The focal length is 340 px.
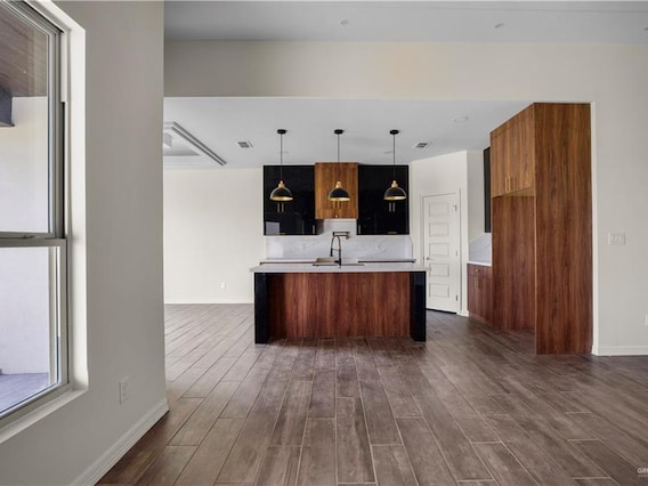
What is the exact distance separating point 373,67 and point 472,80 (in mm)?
1041

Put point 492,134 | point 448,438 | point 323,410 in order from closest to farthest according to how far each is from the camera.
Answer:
point 448,438, point 323,410, point 492,134

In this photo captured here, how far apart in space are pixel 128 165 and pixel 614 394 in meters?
3.81

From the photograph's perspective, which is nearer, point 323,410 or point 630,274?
point 323,410

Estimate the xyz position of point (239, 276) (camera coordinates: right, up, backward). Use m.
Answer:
(-1.72, -0.69, -7.03)

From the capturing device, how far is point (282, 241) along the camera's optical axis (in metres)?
6.99

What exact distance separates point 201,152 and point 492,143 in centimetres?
434

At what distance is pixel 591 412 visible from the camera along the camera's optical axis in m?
2.29

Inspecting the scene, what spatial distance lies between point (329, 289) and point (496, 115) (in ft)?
9.50

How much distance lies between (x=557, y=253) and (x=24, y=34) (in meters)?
4.34

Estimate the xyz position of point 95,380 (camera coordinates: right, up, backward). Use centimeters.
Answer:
(-114, -69, -176)

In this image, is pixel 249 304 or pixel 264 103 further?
pixel 249 304

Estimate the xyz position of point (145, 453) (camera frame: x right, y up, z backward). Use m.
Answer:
(-1.00, -1.18, -1.96)

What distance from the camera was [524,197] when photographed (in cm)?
453

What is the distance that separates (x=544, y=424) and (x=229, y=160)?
5835 mm

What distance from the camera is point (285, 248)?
6.99 m

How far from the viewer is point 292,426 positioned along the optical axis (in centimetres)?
221

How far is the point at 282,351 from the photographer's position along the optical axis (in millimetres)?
3832

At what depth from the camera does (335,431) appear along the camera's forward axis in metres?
2.13

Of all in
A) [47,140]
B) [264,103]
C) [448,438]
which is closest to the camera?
[47,140]

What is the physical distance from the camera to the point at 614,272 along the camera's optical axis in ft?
11.3

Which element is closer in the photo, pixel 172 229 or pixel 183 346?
pixel 183 346

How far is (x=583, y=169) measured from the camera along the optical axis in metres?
3.47
